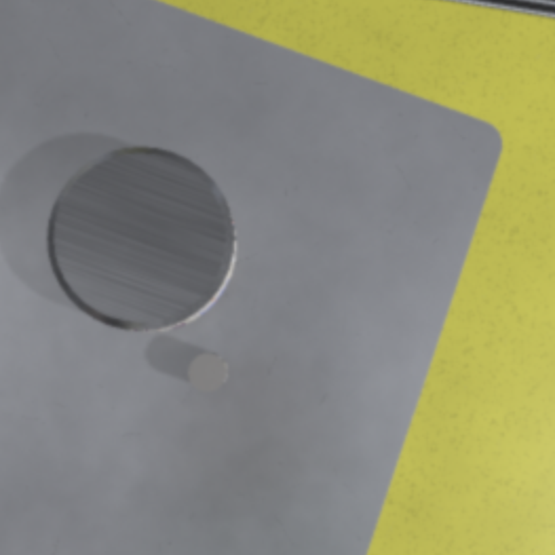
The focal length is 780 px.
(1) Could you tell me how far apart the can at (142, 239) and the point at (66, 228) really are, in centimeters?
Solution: 3.4
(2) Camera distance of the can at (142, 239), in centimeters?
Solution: 35.9
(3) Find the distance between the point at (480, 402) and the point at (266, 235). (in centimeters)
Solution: 13.7
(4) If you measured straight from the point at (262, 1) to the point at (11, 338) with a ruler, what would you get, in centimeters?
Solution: 21.2
